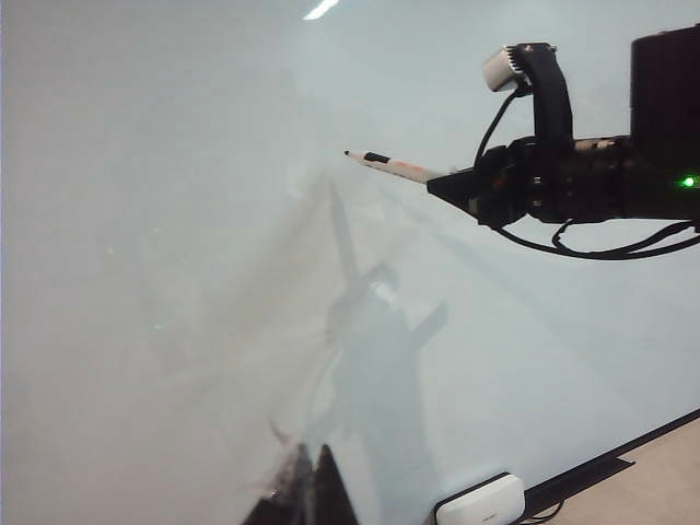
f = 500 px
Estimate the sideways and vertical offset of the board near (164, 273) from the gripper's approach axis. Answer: 18.3 cm to the left, then 16.3 cm down.
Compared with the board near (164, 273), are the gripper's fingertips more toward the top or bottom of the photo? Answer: Bottom.
